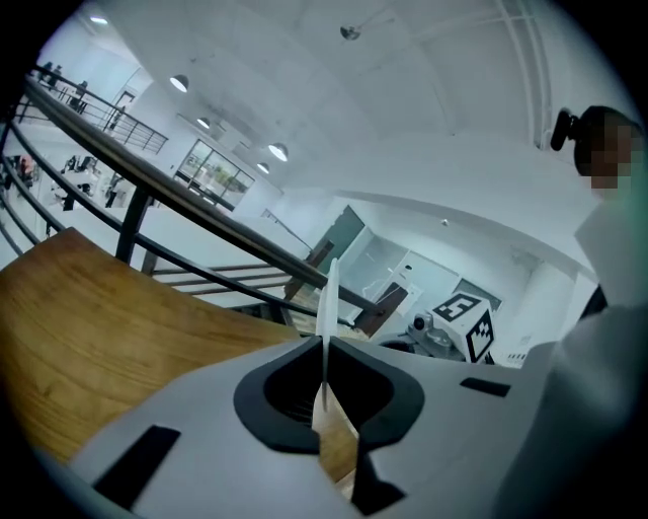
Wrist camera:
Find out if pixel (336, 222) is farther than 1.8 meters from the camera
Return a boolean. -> true
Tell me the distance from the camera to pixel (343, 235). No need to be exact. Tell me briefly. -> Somewhere near 3.9 meters.
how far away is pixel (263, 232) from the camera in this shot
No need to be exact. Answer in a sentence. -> It's 1.9 meters away.
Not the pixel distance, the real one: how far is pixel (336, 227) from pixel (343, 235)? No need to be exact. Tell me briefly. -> Roughly 0.3 meters.
